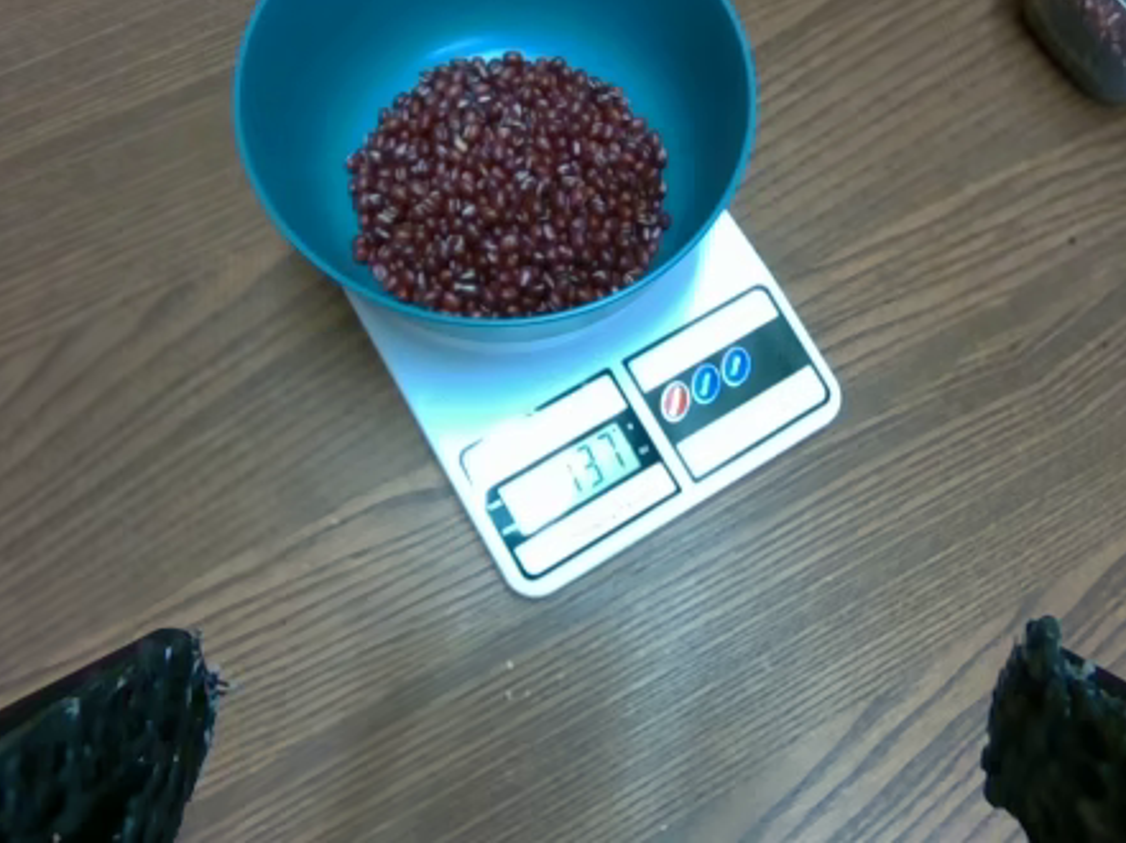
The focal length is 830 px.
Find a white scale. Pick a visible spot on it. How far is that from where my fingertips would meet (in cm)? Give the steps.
Where the fingertips would meet: at (607, 680), depth ≈ 9.5 cm
White scale: at (593, 425), depth ≈ 32.1 cm
Forward = object depth − fingertip depth = 32.1 − 9.5 = 22.6 cm
Right of the fingertips ≈ -0.8 cm
Down from the fingertips ≈ -1.9 cm
Straight-line distance = √(forward² + right² + down²) = √(22.6² + (-0.8)² + (-1.9)²) = 22.7 cm
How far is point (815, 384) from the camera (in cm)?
33.5
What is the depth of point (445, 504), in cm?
32.8
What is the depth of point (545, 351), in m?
0.32
